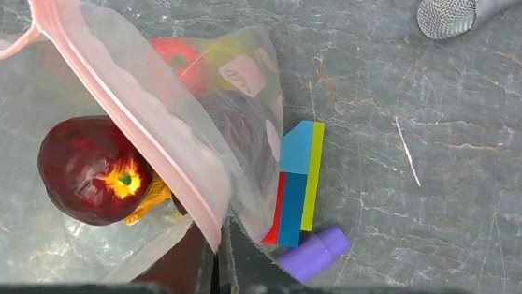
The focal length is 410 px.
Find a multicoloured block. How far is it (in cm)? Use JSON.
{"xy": [301, 141], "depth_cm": 35.6}
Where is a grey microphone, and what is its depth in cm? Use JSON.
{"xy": [458, 6], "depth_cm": 34.6}
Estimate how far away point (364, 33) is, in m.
0.39
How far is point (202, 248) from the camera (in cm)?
10.1
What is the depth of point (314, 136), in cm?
35.7
